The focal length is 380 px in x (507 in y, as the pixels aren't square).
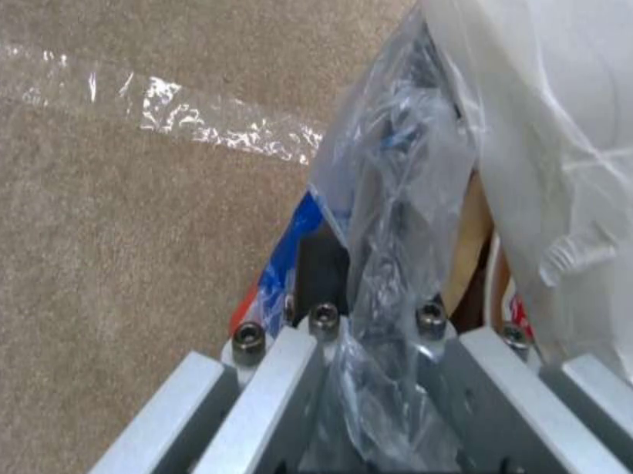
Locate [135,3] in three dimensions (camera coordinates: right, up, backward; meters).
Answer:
(-0.184, 0.178, -0.373)

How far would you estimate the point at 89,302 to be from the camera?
0.300 metres

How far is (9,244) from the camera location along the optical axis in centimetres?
29.2

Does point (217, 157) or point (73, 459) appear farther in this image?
point (217, 157)

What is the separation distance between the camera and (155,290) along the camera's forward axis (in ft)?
1.046

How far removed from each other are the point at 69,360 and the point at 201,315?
101mm

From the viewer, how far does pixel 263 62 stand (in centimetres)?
40.6

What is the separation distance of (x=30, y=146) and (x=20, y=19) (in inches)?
3.81

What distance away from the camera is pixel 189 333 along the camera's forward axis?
0.320 metres

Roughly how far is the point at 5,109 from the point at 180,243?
16.7cm

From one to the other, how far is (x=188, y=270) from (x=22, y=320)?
0.123 meters

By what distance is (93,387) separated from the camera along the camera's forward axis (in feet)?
0.948

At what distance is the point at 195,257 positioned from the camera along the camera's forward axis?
0.336m

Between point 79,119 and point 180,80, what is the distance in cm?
9.3

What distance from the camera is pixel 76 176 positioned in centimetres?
31.8

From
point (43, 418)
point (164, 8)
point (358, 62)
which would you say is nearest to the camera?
point (43, 418)

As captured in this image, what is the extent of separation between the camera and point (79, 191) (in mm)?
316

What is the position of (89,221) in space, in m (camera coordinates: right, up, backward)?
(-0.191, 0.010, -0.314)

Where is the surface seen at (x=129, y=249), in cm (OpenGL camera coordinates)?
(-15.9, -0.8, -31.9)

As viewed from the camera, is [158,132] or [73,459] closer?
[73,459]

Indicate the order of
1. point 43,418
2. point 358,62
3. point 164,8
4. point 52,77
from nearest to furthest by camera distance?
point 43,418 → point 52,77 → point 164,8 → point 358,62

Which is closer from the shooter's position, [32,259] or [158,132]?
[32,259]

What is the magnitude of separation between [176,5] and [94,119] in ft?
0.419
